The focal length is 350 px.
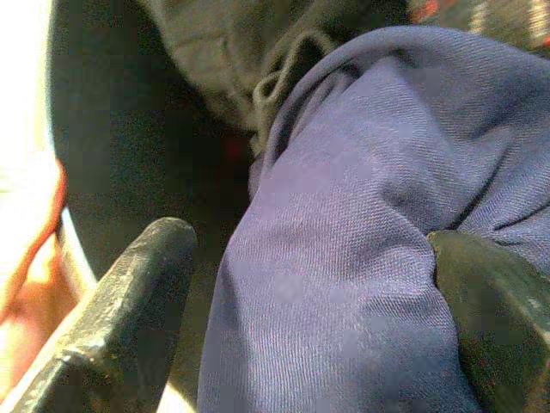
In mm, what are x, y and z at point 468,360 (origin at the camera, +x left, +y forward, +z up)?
(-43, 79, -35)

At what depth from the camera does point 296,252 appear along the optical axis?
0.10 meters

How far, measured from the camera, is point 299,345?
82 millimetres

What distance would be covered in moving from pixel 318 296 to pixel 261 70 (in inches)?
4.04

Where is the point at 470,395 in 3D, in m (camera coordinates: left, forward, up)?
(-0.042, 0.076, -0.041)

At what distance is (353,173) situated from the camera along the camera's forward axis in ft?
0.32

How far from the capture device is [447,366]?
3.10 inches

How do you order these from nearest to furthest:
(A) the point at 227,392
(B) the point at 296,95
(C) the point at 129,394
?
(C) the point at 129,394, (A) the point at 227,392, (B) the point at 296,95

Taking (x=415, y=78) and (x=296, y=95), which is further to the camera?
(x=296, y=95)

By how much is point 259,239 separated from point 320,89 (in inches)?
2.39

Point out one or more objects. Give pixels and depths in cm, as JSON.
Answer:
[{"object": "navy blue garment", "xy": [370, 224], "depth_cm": 9.0}]

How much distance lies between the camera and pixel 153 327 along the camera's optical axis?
2.69 inches

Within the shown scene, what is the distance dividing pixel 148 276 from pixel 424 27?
9.7cm

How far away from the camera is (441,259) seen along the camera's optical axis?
0.309 ft

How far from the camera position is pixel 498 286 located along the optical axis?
0.233 feet

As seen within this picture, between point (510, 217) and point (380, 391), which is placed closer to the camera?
point (380, 391)

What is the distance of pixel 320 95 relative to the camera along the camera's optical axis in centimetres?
12.4

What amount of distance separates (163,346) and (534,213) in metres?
0.10
